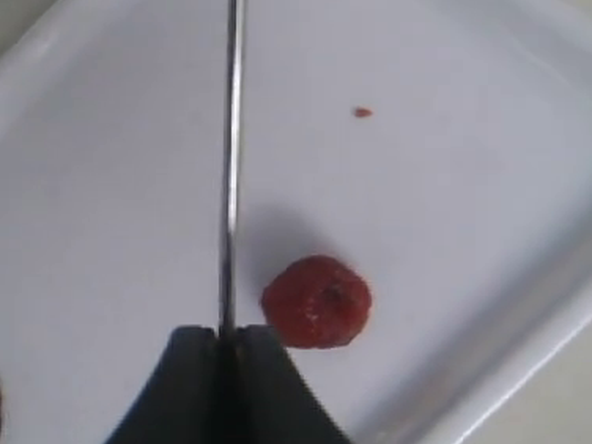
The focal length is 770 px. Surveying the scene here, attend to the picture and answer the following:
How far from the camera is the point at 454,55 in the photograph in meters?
0.225

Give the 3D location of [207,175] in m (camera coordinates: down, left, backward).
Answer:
(-0.014, 0.028, -0.241)

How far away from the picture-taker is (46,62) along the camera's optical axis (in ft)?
0.892

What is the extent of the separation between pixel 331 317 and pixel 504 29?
3.75 inches

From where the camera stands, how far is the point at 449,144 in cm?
21.9

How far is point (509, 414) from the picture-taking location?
0.652ft

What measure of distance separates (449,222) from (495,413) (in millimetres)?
49

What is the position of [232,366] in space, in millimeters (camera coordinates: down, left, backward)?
(19, 8, -103)

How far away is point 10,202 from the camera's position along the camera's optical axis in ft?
0.863

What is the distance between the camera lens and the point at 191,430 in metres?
0.086

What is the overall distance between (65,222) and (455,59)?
0.439 feet

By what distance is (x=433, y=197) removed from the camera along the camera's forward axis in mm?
216

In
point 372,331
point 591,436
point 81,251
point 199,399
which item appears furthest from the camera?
point 81,251

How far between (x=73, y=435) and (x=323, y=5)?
152 millimetres

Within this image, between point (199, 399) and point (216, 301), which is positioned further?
point (216, 301)

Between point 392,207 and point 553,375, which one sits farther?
point 392,207

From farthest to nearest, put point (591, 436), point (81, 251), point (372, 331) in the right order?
1. point (81, 251)
2. point (372, 331)
3. point (591, 436)

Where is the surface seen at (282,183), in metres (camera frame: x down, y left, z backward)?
(-0.012, 0.004, -0.232)

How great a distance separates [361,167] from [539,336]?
0.213ft

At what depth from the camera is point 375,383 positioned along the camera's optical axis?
0.209 meters

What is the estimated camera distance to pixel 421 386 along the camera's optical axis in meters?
0.206

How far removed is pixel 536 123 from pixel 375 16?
0.058 meters
